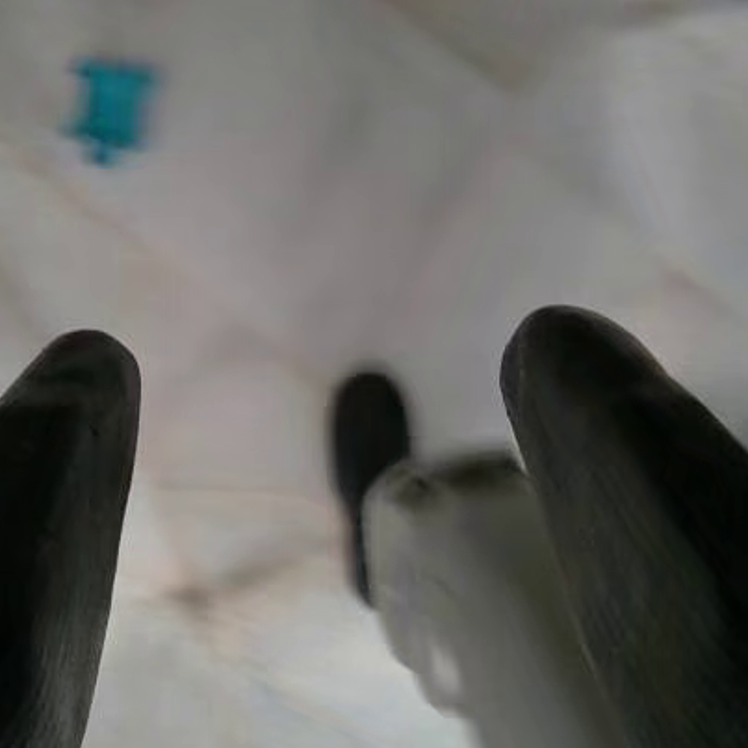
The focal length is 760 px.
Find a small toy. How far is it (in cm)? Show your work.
Position in the image: (110, 108)
Edge pixels: (106, 166), (117, 59)
Size in the image = √((117 − 106)² + (166 − 59)²) = 108 px
Actual size ≈ 9.2 cm
Distance from the camera = focal length × actual size ÷ size in the image = 760 × 9.2 ÷ 108 = 64.7 cm
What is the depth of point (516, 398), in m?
0.100
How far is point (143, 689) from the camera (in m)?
0.664
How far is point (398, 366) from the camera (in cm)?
62.8
